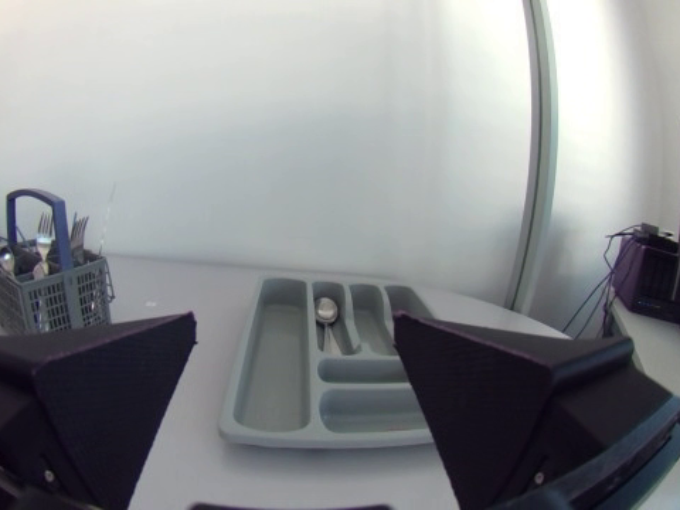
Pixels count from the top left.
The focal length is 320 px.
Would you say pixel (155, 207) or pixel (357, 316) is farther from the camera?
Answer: pixel (155, 207)
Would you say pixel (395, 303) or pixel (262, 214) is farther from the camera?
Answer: pixel (262, 214)
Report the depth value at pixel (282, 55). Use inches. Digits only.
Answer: 26.7
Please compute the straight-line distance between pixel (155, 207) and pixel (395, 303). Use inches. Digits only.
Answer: 24.6
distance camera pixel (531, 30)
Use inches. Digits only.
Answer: 20.7
